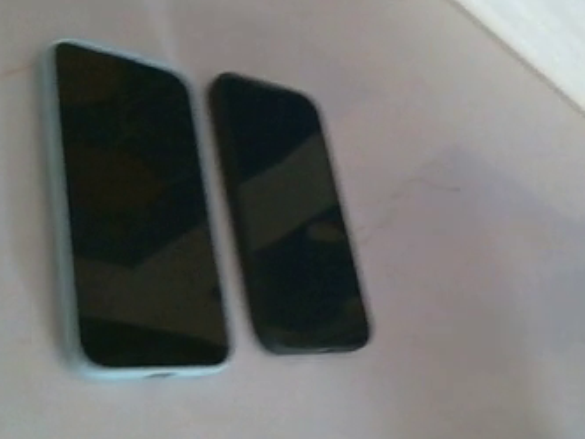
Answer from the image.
1. Please report the distance between the lens and point x=55, y=136.
28.2 cm
2. Please report the distance between the lens and point x=584, y=34.
65.3 cm
3. Please report the distance between the lens and point x=21, y=90.
29.4 cm
4. Please report the distance between the lens and point x=392, y=16.
54.0 cm
5. Please report the distance between the lens and point x=187, y=417.
27.6 cm
